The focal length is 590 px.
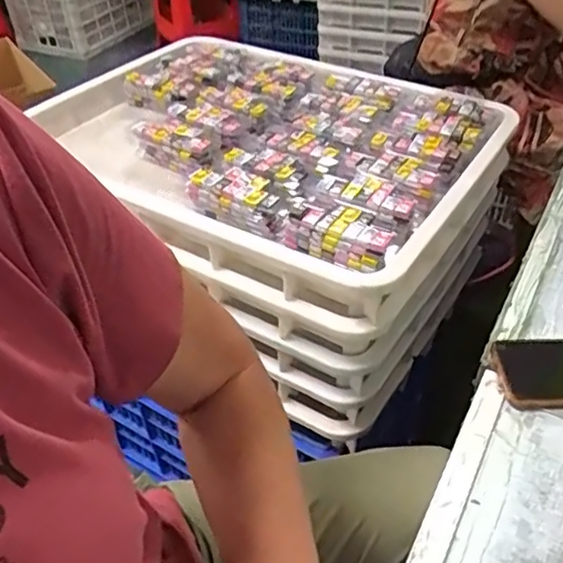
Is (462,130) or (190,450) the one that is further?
(462,130)

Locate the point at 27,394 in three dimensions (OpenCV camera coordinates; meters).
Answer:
(-0.103, 0.046, 0.239)

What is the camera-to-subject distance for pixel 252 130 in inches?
33.54

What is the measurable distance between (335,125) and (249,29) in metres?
1.642

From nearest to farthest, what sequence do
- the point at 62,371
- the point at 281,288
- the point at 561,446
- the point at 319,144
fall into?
the point at 62,371 → the point at 561,446 → the point at 281,288 → the point at 319,144

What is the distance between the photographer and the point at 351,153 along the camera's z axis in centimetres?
76.6

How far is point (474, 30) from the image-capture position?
1.014 meters

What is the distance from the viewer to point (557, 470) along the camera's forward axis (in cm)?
50.7

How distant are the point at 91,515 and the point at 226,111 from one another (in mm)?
691

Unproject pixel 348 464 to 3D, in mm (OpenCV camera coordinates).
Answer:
(67, 182, 588)

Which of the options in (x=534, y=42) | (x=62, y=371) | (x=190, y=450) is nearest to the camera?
(x=62, y=371)

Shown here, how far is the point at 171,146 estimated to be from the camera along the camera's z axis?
0.789 meters

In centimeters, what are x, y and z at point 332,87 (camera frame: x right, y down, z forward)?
(7.9, -29.8, 91.1)

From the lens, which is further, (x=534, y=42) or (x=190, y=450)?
(x=534, y=42)

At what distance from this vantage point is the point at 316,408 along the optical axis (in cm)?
74.8

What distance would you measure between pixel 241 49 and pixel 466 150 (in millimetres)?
453

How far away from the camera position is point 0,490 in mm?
220

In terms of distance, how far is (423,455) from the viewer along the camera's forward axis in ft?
1.947

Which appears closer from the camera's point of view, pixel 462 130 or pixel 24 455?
pixel 24 455

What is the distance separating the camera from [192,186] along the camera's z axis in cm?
72.6

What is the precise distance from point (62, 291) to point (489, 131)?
2.359 ft

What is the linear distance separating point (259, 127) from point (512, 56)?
19.69 inches

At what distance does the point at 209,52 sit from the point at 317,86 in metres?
0.230
